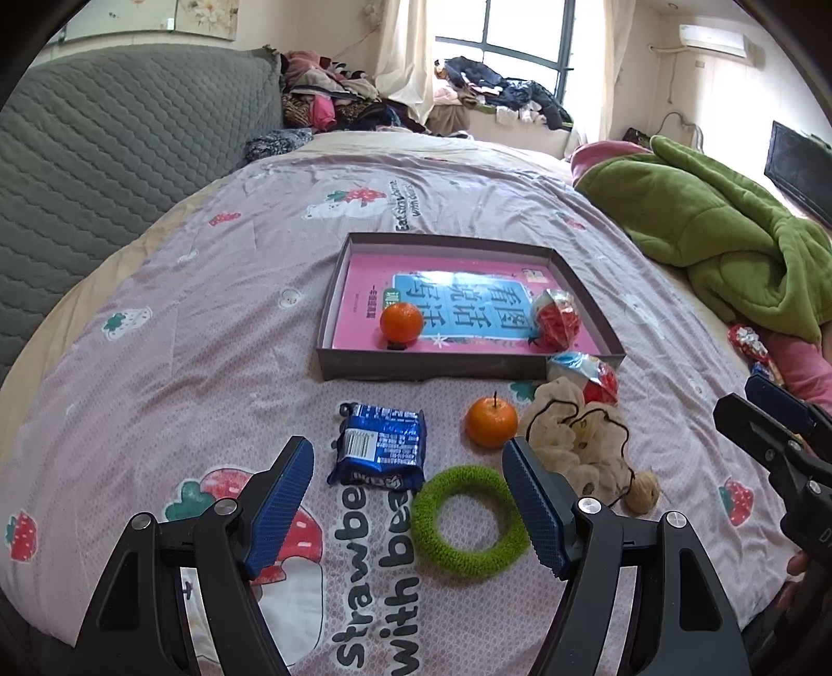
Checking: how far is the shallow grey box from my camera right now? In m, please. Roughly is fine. 0.27
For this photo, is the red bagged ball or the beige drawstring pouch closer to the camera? beige drawstring pouch
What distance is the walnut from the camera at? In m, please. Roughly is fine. 0.18
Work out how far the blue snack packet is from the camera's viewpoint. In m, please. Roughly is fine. 0.21
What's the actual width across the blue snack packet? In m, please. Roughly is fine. 0.06
